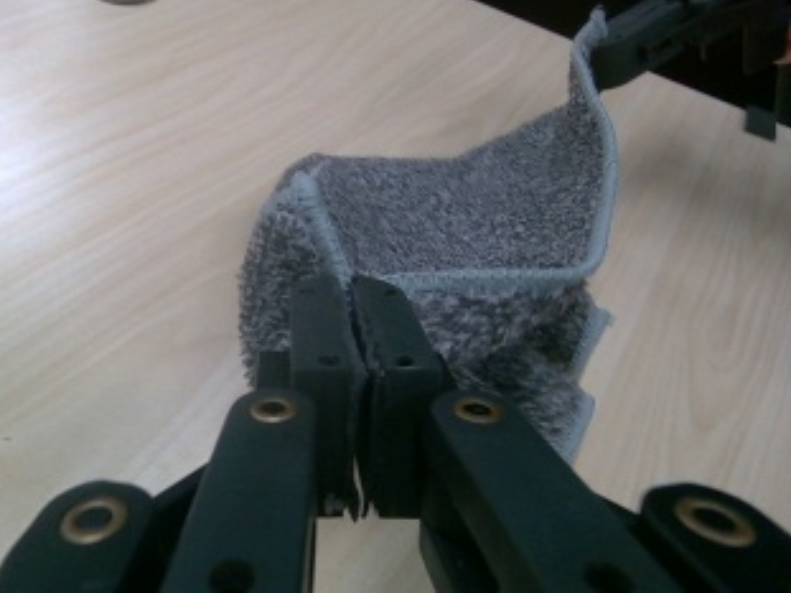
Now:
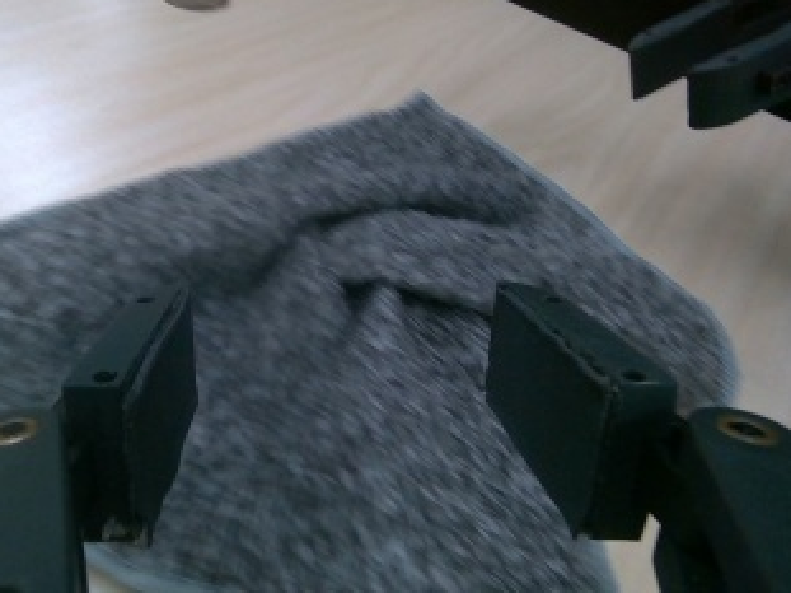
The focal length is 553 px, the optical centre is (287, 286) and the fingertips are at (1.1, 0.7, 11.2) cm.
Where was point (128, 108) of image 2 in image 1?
[65, 101]
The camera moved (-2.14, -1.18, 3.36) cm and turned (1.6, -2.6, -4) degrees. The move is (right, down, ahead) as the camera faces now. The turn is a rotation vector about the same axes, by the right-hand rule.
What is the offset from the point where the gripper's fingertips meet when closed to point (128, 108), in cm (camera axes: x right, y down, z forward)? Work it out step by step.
Same point in image 1: (65, 101)
Lens distortion: small
With the camera's turn undone = (65, 101) rotated by (-1.6, 2.6, 4) degrees = (108, 107)
Parallax in x = 108 − 128 = -20 px
Pixels from centre = 108 − 287 = -179 px
Depth = (focal length × move right − pixels from centre × move ahead) / parallax = (553 × (-2.14) − (-179) × 3.36) / (-20) = (-1183.42 − (-601.44)) / (-20) = -581.98 / (-20) = 29.1 cm
Right of the camera = (x − centre x) × depth / focal length = (128 − 287) × 29.1 / 553 = -8.4 cm
Down from the camera = (y − centre y) × depth / focal length = (108 − 286) × 29.1 / 553 = -9.4 cm
Offset = (right, down, depth) − fingertips = (-8.4, -9.4, 29.1) − (1.1, 0.7, 11.2) = (-9.5, -10.1, 17.9) cm
Would the fingertips close on that exact spot? no
